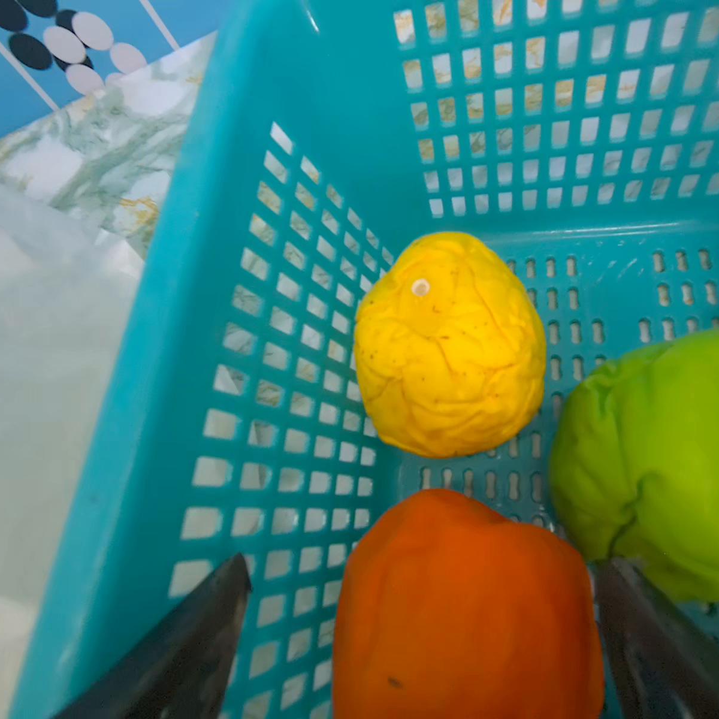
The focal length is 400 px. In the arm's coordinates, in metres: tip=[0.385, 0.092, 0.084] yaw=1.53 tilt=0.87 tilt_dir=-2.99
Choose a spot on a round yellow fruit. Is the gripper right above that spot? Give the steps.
Round yellow fruit: at (448, 342)
Spot straight below the gripper: (414, 576)
Offset right in the picture: about 0.010 m
Offset up in the picture: about 0.055 m
Picture right, in the arm's axes = (cos(yaw), sin(yaw)) = (cos(1.53), sin(1.53)) = (0.041, 0.999)
Picture up, in the arm's axes = (-sin(yaw), cos(yaw)) = (-0.999, 0.041)
Move = offset right * picture right + offset up * picture up = 0.010 * (0.041, 0.999) + 0.055 * (-0.999, 0.041) = (-0.055, 0.012) m
Target = tip + move = (0.385, 0.092) + (-0.055, 0.012) = (0.330, 0.104) m
Distance to move = sqrt((-0.055)^2 + 0.012^2) = 0.056 m
Lined up (within 0.02 m)? 0.056 >= 0.02, so no
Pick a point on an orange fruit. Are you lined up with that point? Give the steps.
Orange fruit: at (466, 610)
Spot straight below the gripper: (414, 576)
Offset right in the picture: about 0.013 m
Offset up in the picture: about -0.005 m
Picture right, in the arm's axes = (cos(yaw), sin(yaw)) = (cos(1.53), sin(1.53)) = (0.041, 0.999)
Picture up, in the arm's axes = (-sin(yaw), cos(yaw)) = (-0.999, 0.041)
Move = offset right * picture right + offset up * picture up = 0.013 * (0.041, 0.999) + (-0.005) * (-0.999, 0.041) = (0.006, 0.013) m
Target = tip + move = (0.385, 0.092) + (0.006, 0.013) = (0.391, 0.105) m
Distance to move = sqrt(0.006^2 + 0.013^2) = 0.014 m
Lined up (within 0.02 m)? 0.014 < 0.02, so yes
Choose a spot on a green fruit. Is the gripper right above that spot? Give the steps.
Green fruit: at (709, 460)
Spot straight below the gripper: (414, 576)
Offset right in the picture: about 0.067 m
Offset up in the picture: about 0.023 m
Picture right, in the arm's axes = (cos(yaw), sin(yaw)) = (cos(1.53), sin(1.53)) = (0.041, 0.999)
Picture up, in the arm's axes = (-sin(yaw), cos(yaw)) = (-0.999, 0.041)
Move = offset right * picture right + offset up * picture up = 0.067 * (0.041, 0.999) + 0.023 * (-0.999, 0.041) = (-0.020, 0.068) m
Target = tip + move = (0.385, 0.092) + (-0.020, 0.068) = (0.365, 0.160) m
Distance to move = sqrt((-0.020)^2 + 0.068^2) = 0.071 m
Lined up (within 0.02 m)? 0.071 >= 0.02, so no
